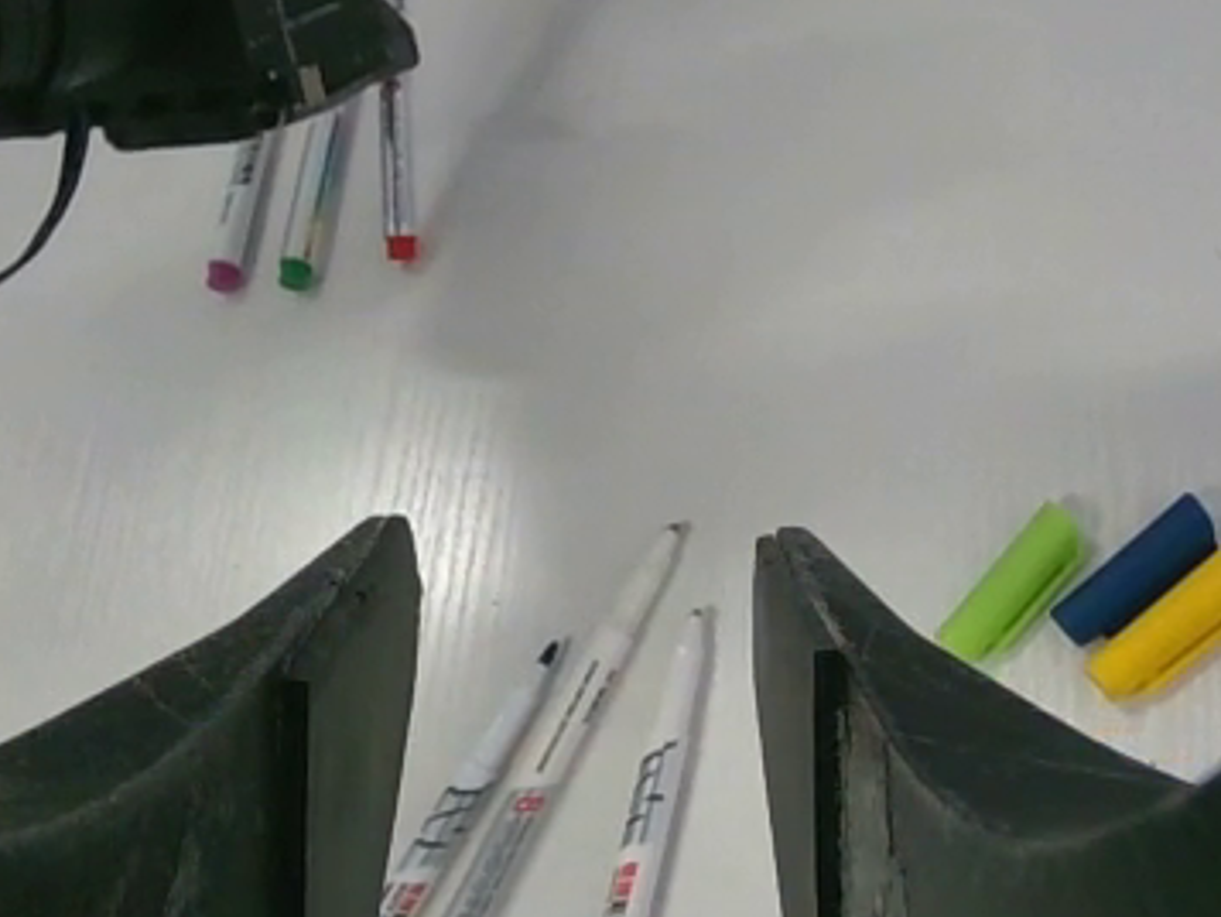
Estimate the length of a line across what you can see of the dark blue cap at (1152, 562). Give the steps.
Physical size ~ 4.1 cm
Edge pixels: (1068, 636), (1207, 515)
Size in pixels = sqrt((1207 - 1068)**2 + (636 - 515)**2) = 184 px
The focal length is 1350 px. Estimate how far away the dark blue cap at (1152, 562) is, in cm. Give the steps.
Distance = focal length * physical size / size in pixels = 1350 * 4.1 / 184 = 30.1 cm
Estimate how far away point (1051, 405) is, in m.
0.33
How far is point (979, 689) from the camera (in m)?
0.10
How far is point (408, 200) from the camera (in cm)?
42.5
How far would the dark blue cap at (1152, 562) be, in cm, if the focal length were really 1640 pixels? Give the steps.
Distance = focal length * physical size / size in pixels = 1640 * 4.1 / 184 = 36.5 cm
